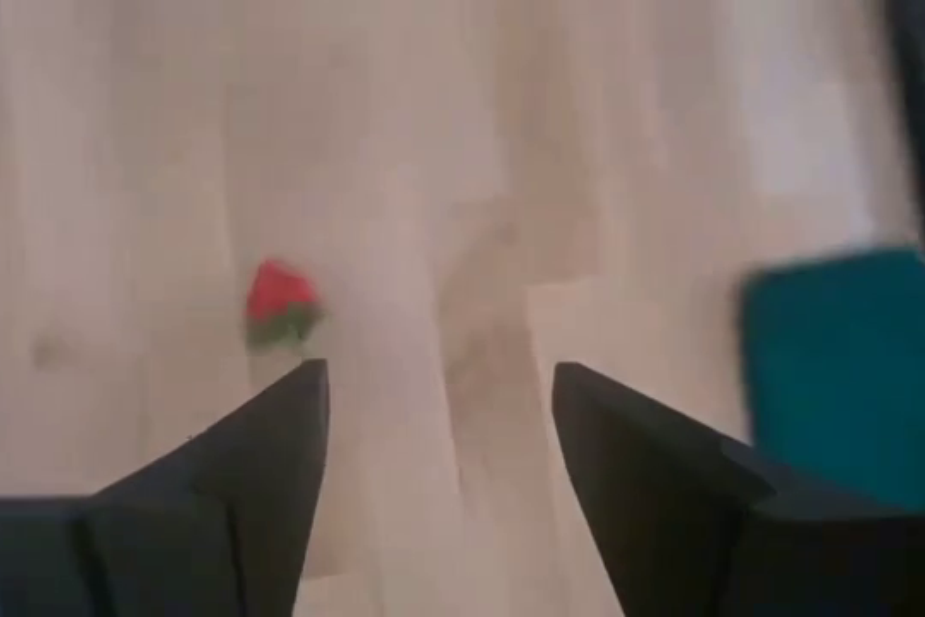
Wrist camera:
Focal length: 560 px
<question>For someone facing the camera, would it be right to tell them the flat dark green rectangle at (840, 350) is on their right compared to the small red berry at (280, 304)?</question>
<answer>no</answer>
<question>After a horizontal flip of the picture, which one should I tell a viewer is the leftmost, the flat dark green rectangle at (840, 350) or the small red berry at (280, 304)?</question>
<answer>the flat dark green rectangle</answer>
